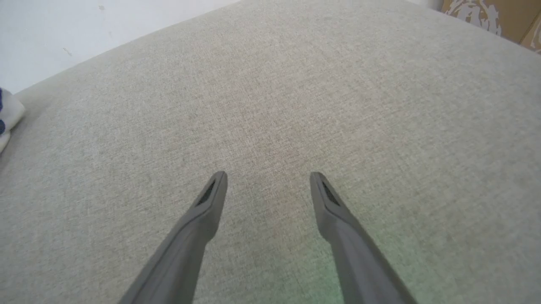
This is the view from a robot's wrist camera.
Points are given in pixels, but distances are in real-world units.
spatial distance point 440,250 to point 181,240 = 110 mm
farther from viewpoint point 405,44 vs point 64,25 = point 64,25
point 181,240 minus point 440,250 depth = -24 mm
